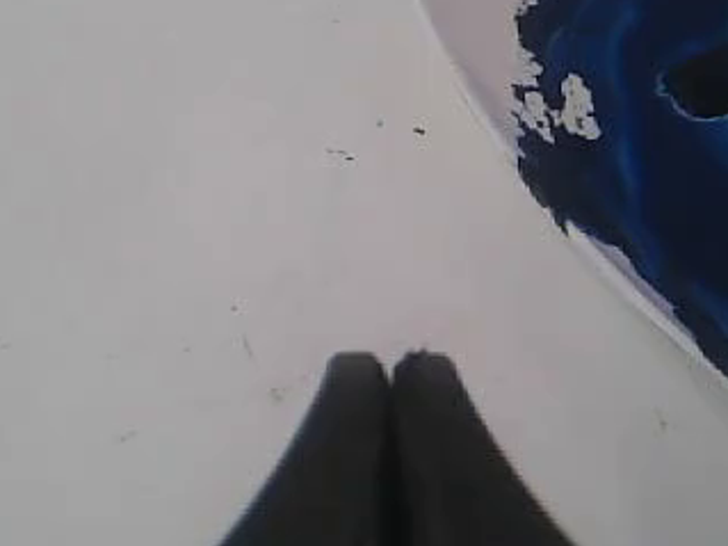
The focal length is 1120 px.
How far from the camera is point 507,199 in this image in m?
0.307

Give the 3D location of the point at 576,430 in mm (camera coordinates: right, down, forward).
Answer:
(49, 36, 264)

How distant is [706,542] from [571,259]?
0.078 meters

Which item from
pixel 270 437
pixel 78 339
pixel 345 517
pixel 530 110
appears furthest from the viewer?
pixel 530 110

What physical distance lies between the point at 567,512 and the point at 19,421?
13.1 cm

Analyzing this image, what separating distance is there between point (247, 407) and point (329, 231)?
0.184 ft

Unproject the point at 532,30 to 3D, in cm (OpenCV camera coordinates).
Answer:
(5.2, -7.5, 34.1)

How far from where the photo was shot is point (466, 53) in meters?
0.326

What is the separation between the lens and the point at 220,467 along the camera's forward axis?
10.52 inches

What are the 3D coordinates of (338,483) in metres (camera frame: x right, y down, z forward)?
(-0.002, 0.016, 0.091)

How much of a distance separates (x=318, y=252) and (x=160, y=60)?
3.92 inches

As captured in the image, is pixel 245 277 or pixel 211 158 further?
pixel 211 158

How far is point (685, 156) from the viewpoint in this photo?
307mm

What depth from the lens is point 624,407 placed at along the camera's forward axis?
0.873 feet

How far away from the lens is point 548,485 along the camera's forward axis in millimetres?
257

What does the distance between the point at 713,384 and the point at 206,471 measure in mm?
119

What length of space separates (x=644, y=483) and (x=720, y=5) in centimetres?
16.3

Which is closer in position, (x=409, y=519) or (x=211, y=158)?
(x=409, y=519)

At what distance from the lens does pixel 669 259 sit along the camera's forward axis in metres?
0.285

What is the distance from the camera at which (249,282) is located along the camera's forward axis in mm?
298

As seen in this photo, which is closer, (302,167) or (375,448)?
(375,448)

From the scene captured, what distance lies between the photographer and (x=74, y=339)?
0.961 ft

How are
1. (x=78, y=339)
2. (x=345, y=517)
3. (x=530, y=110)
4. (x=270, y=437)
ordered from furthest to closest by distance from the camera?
1. (x=530, y=110)
2. (x=78, y=339)
3. (x=270, y=437)
4. (x=345, y=517)
